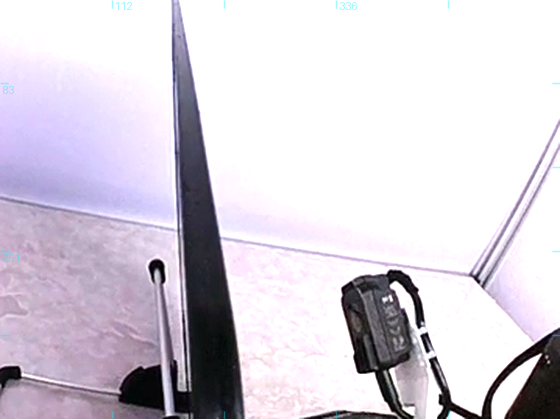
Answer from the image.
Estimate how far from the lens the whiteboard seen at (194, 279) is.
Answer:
Around 8.6 centimeters
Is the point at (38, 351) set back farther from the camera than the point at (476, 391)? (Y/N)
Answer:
N
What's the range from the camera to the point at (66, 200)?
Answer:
Around 66.0 centimeters
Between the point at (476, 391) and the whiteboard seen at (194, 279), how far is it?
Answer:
Around 64.6 centimeters
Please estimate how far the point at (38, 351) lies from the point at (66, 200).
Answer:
Around 28.2 centimeters
